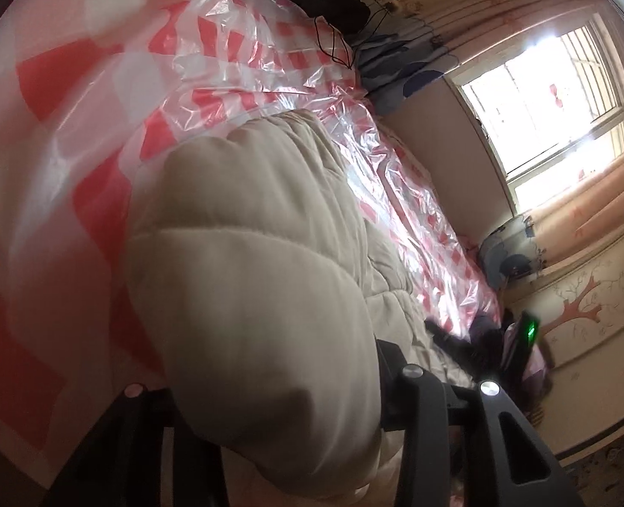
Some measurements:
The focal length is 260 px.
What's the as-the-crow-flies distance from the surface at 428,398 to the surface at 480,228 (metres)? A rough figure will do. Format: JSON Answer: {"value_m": 1.55}
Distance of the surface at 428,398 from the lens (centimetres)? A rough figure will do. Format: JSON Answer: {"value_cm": 7}
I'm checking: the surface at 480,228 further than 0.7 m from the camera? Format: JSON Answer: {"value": true}
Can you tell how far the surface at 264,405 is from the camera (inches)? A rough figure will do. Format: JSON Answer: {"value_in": 2}
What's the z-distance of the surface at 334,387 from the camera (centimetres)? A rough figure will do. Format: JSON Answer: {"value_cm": 6}
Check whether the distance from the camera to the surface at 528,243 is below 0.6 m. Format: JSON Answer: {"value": false}
